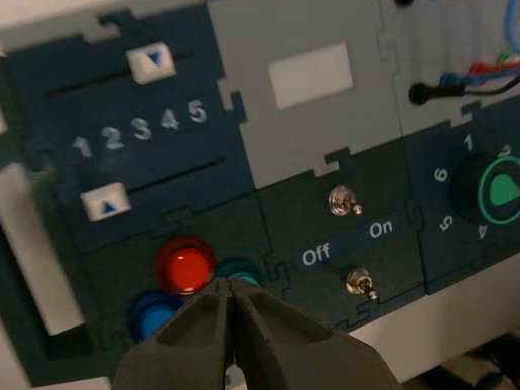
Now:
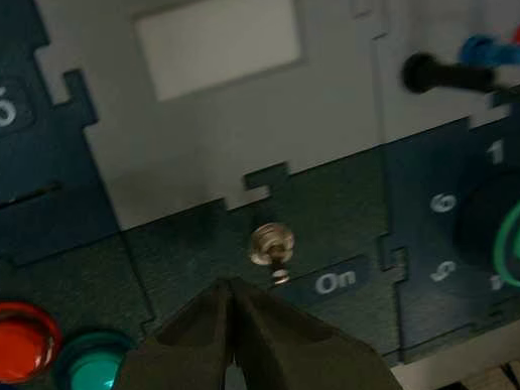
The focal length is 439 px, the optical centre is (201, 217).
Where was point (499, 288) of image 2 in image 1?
[484, 236]
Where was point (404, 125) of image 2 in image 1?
[413, 125]
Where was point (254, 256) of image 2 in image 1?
[332, 208]
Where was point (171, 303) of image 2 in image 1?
[282, 241]
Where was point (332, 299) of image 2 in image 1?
[379, 242]
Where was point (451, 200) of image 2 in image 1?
[445, 173]
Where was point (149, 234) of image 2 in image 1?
[271, 192]
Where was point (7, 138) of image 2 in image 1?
[198, 129]
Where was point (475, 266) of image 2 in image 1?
[465, 219]
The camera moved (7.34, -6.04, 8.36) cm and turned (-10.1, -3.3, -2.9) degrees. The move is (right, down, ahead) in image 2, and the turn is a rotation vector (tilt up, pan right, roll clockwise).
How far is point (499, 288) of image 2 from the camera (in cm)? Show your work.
Match in image 1: (484, 236)
Lens distortion: small
Without the rotation = (484, 236) rotated by (10.1, 3.3, 2.9) degrees = (523, 173)
Disparity in y = 173 - 288 = -115 px
Pixels from centre = 173 - 217 = -44 px
Depth = (focal length * move down - pixels from centre * move ahead) / disparity = (439 * (-6.04) - (-44) * 8.36) / (-115) = (-2651.56 - (-367.84)) / (-115) = -2283.72 / (-115) = 19.9 cm
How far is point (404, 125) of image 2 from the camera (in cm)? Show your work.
Match in image 1: (413, 125)
Lens distortion: small
Without the rotation = (413, 125) rotated by (10.1, 3.3, 2.9) degrees = (465, 49)
Disparity in y = 49 - 125 = -76 px
Pixels from centre = 49 - 217 = -168 px
Depth = (focal length * move down - pixels from centre * move ahead) / disparity = (439 * (-6.04) - (-168) * 8.36) / (-76) = (-2651.56 - (-1404.48)) / (-76) = -1247.08 / (-76) = 16.4 cm
